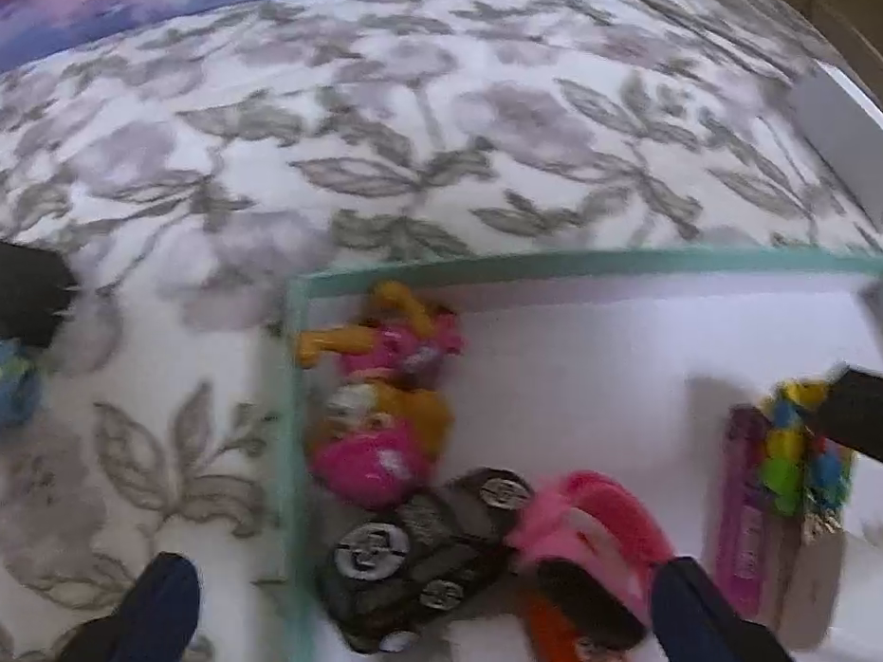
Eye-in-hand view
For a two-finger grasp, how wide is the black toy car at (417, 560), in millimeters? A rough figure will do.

34

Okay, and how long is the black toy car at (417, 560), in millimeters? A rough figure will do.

70

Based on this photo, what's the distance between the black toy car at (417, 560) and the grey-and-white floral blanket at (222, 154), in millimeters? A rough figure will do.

223

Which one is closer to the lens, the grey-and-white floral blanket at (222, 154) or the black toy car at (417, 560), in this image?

black toy car

